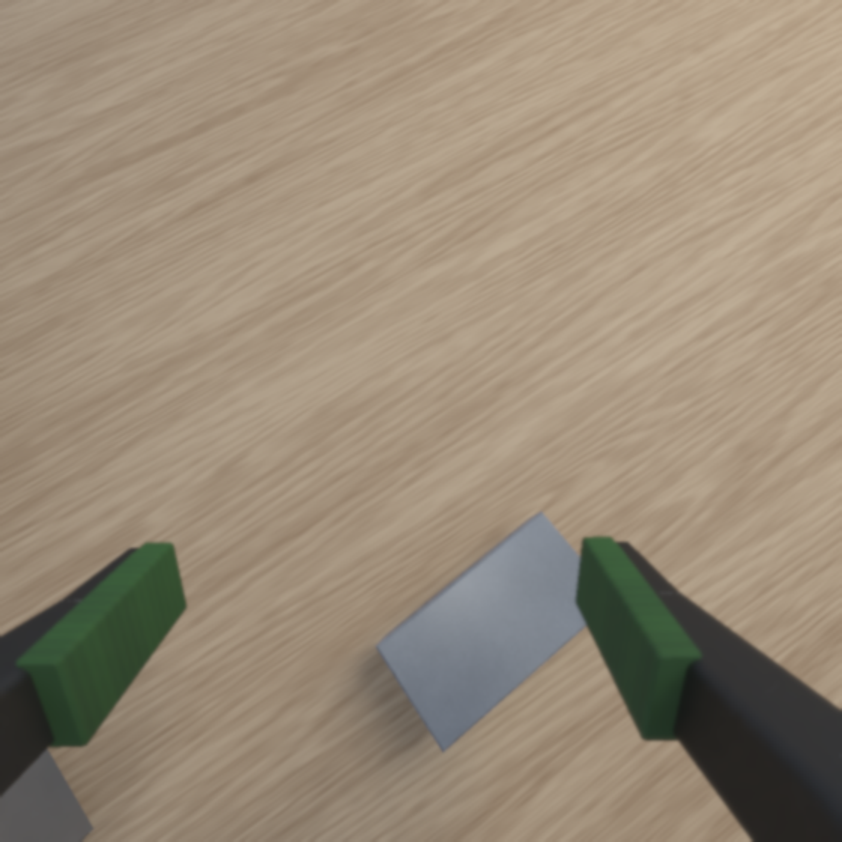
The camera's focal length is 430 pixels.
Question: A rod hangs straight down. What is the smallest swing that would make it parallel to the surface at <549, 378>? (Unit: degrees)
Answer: 90°.

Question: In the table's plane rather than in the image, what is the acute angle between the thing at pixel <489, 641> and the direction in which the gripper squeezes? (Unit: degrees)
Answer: 36°.

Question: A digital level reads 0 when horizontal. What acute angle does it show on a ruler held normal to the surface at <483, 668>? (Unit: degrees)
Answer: 90°.

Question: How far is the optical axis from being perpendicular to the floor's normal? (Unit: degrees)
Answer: 71°.

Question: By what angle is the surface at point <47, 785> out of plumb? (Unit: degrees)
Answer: 0°.

